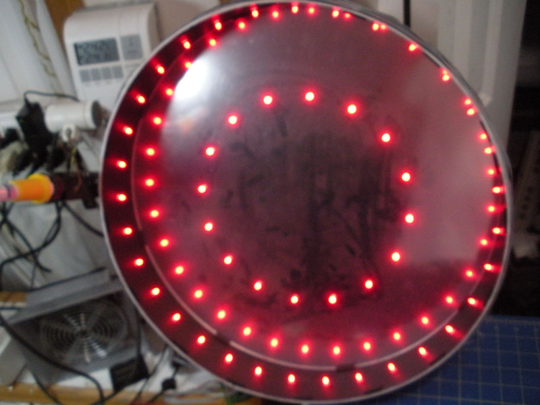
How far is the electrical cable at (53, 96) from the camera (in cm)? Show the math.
Opposite edges: (22, 96), (76, 97)
Actual size ~ 8.1 cm
Size in the image = sqrt((76 - 22)**2 + (97 - 96)**2) = 54 px
Focal length ~ 560 px
Depth = focal length * actual size / size in the image = 560 * 8.1 / 54 = 84.0 cm
